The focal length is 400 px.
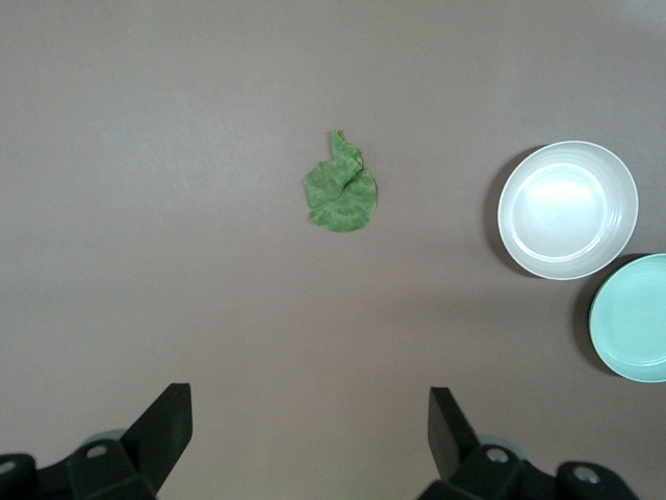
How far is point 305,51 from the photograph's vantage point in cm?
56.7

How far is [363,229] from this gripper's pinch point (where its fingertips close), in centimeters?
45.2

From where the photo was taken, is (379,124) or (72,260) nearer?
(379,124)

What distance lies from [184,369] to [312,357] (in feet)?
0.67

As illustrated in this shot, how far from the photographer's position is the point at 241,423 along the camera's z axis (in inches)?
25.60

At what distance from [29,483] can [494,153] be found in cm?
60.7

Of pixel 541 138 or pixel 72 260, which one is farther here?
pixel 72 260

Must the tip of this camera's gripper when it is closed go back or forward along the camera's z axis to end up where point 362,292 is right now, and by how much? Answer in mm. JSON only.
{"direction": "forward", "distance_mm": 451}

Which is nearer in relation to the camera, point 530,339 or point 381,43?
point 381,43

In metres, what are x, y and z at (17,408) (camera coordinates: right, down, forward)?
(-0.522, 0.252, 0.655)

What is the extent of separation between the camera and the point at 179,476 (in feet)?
2.18

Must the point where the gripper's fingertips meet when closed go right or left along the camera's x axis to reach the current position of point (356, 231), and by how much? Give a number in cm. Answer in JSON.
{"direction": "right", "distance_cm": 4.0}

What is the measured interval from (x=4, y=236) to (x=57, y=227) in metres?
0.09

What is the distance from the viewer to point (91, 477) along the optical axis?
0.10 meters

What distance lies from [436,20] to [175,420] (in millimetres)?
601

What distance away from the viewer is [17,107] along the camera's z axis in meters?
0.59

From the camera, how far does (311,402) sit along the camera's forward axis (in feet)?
2.11

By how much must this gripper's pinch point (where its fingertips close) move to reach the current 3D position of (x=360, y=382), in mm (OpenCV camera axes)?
(49, 140, 472)

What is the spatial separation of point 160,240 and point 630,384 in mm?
762

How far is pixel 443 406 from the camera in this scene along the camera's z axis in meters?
0.13

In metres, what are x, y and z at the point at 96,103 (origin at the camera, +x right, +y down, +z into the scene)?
(-0.350, -0.220, 0.583)

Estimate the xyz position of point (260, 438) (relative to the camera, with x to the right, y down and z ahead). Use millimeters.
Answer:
(-123, 298, 653)

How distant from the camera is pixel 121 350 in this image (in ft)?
2.09

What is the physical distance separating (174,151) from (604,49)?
2.060 ft

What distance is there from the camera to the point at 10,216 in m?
0.61
